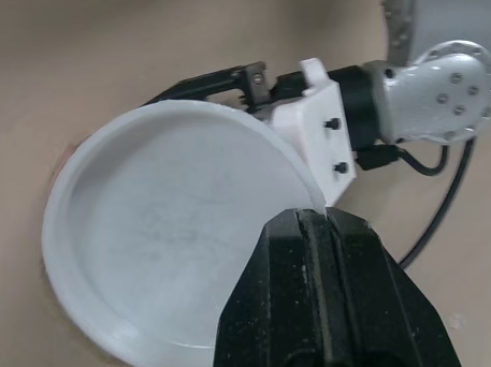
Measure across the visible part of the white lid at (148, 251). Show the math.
Physical size ≈ 6.8 cm
Edges: (93, 340), (238, 111)
Size in pixels = √((238 - 93)² + (340 - 111)²) = 271 px
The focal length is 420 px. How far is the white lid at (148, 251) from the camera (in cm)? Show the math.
Distance from the camera = focal length · physical size / size in pixels = 420 · 6.8 / 271 = 10.5 cm
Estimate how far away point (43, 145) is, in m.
0.211
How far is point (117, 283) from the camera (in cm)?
11.1
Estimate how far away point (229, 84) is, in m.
0.201
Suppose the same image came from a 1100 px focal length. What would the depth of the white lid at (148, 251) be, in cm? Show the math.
Distance from the camera = focal length · physical size / size in pixels = 1100 · 6.8 / 271 = 27.6 cm
